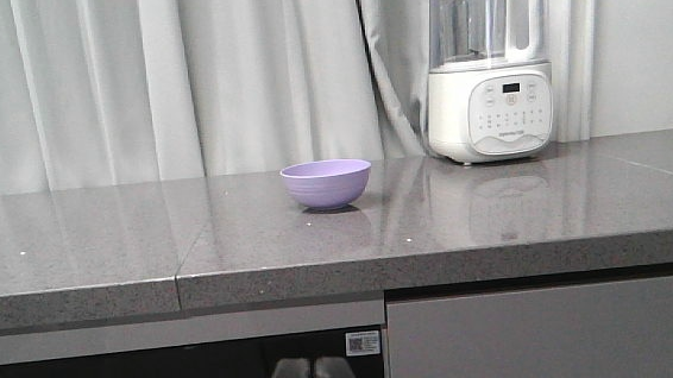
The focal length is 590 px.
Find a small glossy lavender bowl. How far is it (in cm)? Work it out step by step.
Location: (326, 184)
Edges: (287, 188), (366, 181)
Apparent span = sqrt((366 - 287)^2 + (188 - 181)^2) = 79 px
Real span: about 11.4 cm
Distance from the camera = focal length * real span / apparent span = 590 * 11.4 / 79 = 85.1 cm
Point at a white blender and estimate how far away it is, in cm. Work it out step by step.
Location: (489, 80)
Edges: (429, 76), (549, 76)
Apparent span = 549 - 429 = 120 px
Real span: about 20.9 cm
Distance from the camera = focal length * real span / apparent span = 590 * 20.9 / 120 = 102.8 cm
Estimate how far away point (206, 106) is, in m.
1.243
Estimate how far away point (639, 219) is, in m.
0.695
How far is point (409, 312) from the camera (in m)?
0.686
